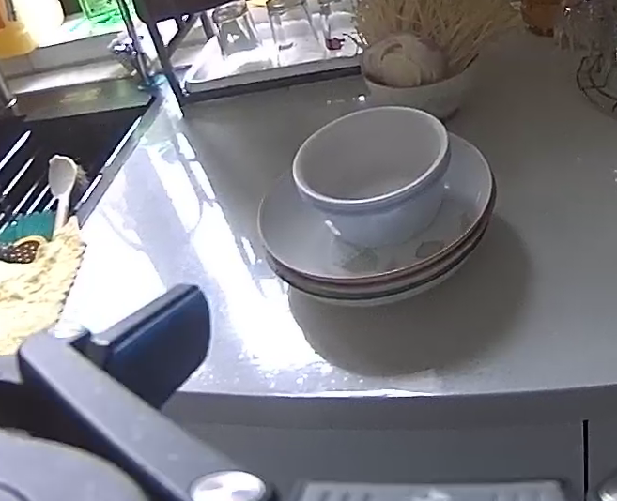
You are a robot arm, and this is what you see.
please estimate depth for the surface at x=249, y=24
Depth: 85.6cm.

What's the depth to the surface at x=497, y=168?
The surface at x=497, y=168 sits about 60.0cm away.

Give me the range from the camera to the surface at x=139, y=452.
Roughly 6.9cm.

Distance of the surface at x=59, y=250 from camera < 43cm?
no

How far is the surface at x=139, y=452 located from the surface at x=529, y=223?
approx 50.8cm

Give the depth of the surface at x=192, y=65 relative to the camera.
It's about 89.1cm away.

